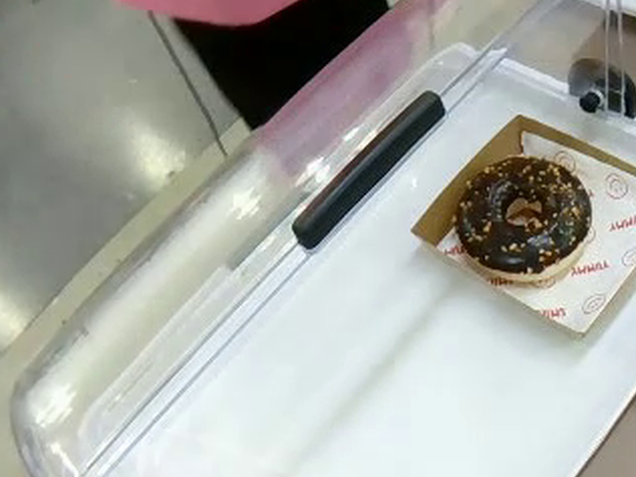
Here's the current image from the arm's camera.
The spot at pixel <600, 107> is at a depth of 19.2in.
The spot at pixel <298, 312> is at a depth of 20.5in.
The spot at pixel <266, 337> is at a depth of 20.4in.
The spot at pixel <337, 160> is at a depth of 13.1in.
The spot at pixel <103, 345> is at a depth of 13.0in.
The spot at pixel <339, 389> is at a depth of 18.8in.
